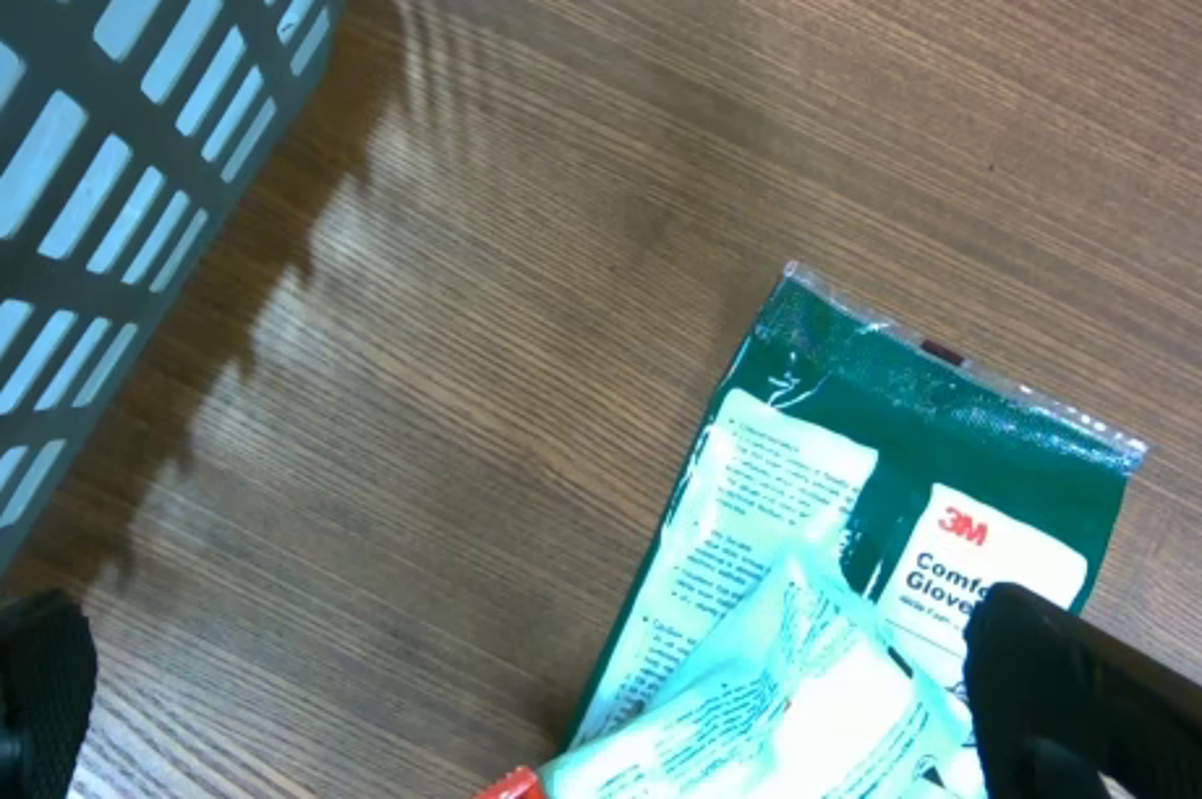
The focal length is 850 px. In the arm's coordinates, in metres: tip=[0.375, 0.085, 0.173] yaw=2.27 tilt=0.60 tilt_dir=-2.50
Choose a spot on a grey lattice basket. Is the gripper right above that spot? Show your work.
Grey lattice basket: at (14, 45)
Spot straight below the gripper: (511, 517)
Error right in the image ≈ -0.074 m
Error up in the image ≈ 0.077 m
Image right, in the arm's axes = (cos(yaw), sin(yaw)) = (cos(2.27), sin(2.27)) = (-0.644, 0.765)
Image up, in the arm's axes = (-sin(yaw), cos(yaw)) = (-0.765, -0.644)
Move = error right × image right + error up × image up = -0.074 × (-0.644, 0.765) + 0.077 × (-0.765, -0.644) = (-0.011, -0.106) m
Goal = tip + move = (0.375, 0.085) + (-0.011, -0.106) = (0.364, -0.021) m
Distance to move = √((-0.011)² + (-0.106)²) = 0.107 m
Lined up (within 0.02 m)? 0.107 ≥ 0.02, so no
